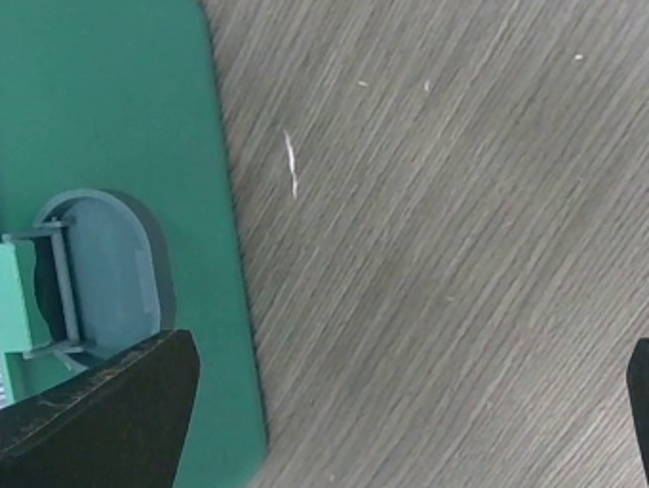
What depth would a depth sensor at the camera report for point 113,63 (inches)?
Around 9.4 in

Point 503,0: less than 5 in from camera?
No

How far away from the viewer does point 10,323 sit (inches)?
Around 7.5 in

